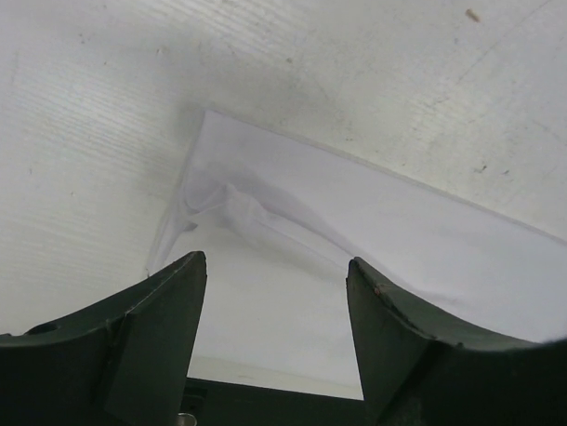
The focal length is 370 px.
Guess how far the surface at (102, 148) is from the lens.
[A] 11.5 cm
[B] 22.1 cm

[B]

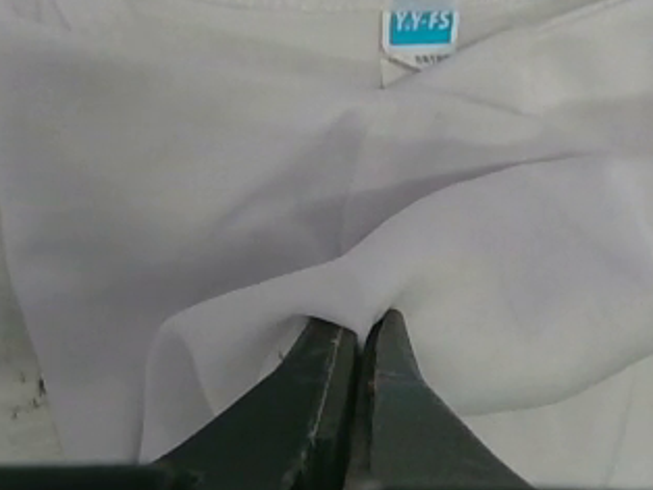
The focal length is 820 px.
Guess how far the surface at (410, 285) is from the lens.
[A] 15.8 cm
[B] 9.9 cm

[A]

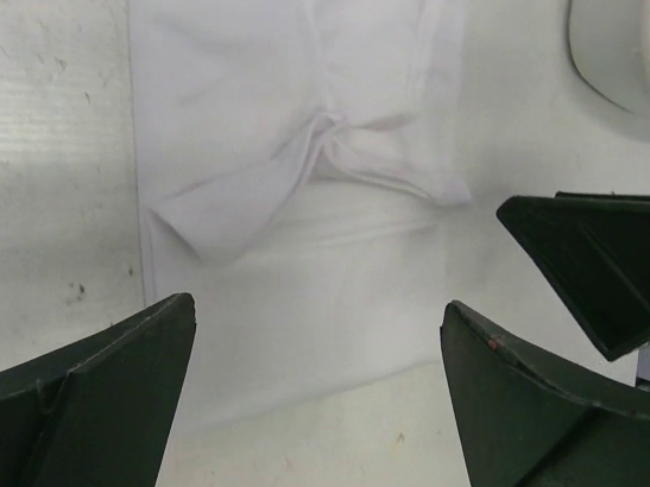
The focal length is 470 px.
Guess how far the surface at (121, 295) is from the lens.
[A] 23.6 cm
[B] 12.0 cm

[A]

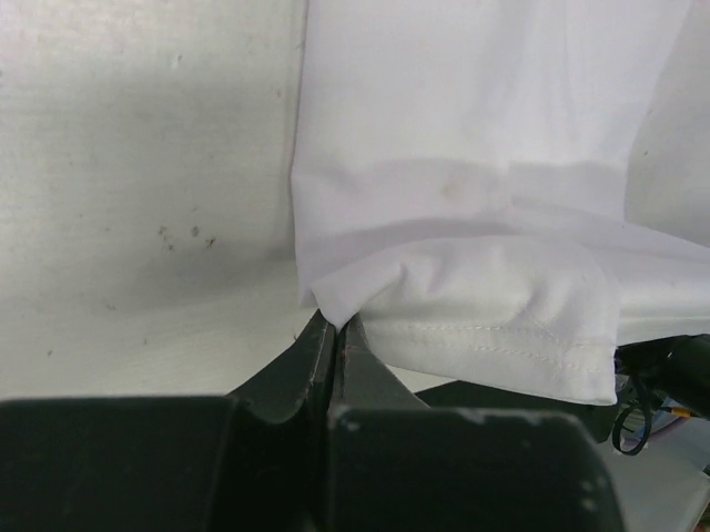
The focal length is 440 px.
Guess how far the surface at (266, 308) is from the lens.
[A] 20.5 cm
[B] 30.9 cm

[A]

